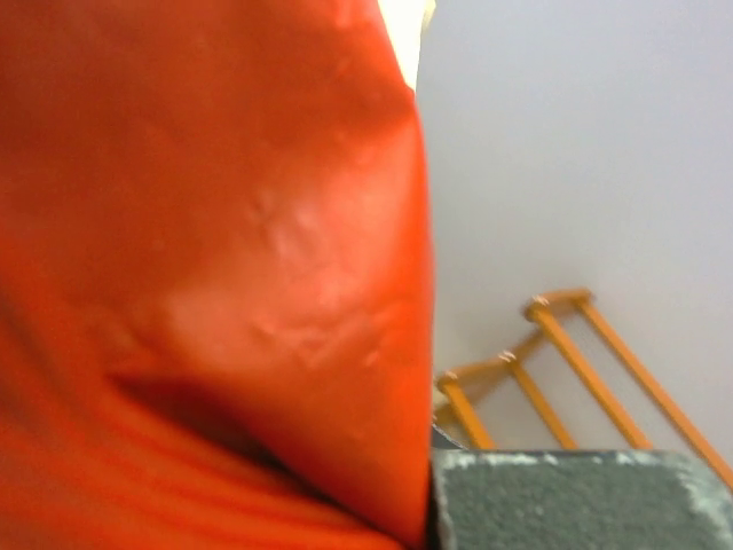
How far off is the point at (553, 210) from whoever took this picture?
61.5 cm
Tell me the distance from the viewpoint to the point at (725, 371).
51.1 cm
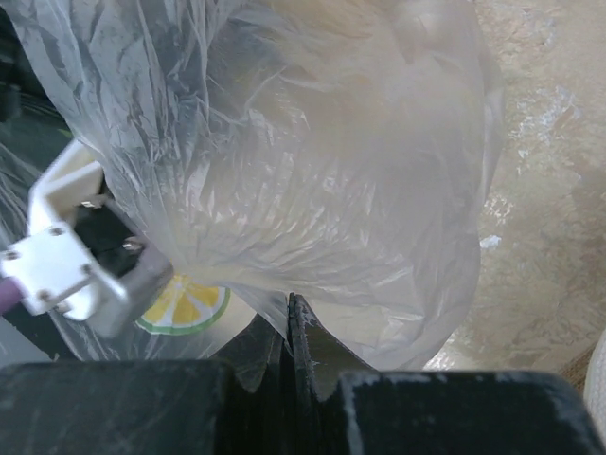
How far off is the point at (579, 148) from whoever took this picture?
30.0 cm
Tell me the distance from the viewpoint to the point at (278, 354).
8.9 cm
